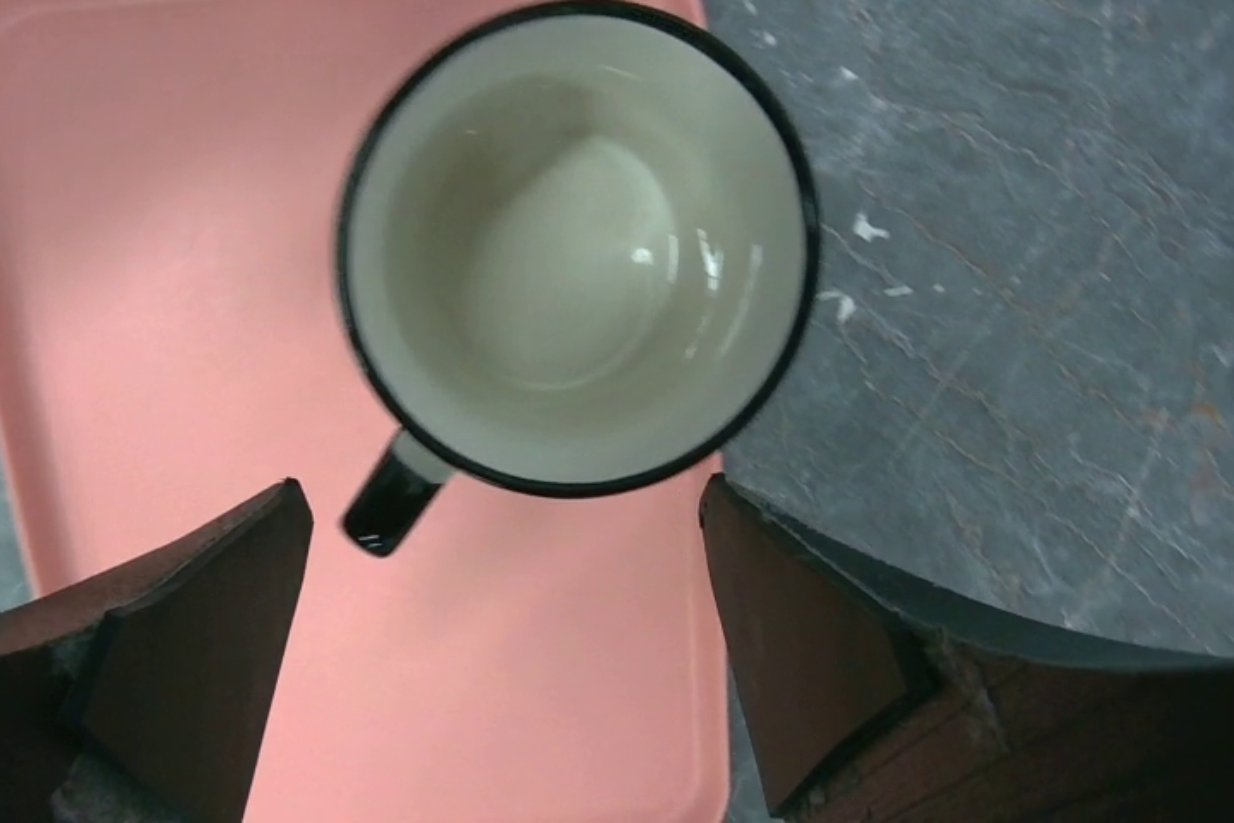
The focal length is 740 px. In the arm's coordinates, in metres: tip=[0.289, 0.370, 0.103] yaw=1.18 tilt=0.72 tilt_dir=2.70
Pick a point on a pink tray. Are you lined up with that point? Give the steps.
Pink tray: pixel (503, 684)
Spot straight below the gripper: (504, 497)
Gap right in the image ≈ 0.002 m
Gap up in the image ≈ -0.094 m
Image right, in the arm's axes = (cos(yaw), sin(yaw)) = (cos(1.18), sin(1.18)) = (0.381, 0.925)
Image up, in the arm's axes = (-sin(yaw), cos(yaw)) = (-0.925, 0.381)
Move = gap right × image right + gap up × image up = 0.002 × (0.381, 0.925) + (-0.094) × (-0.925, 0.381) = (0.088, -0.034) m
Goal = tip + move = (0.289, 0.370) + (0.088, -0.034) = (0.377, 0.336) m
Distance to move = √(0.088² + (-0.034)²) = 0.094 m
Lined up (within 0.02 m)? 0.094 ≥ 0.02, so no
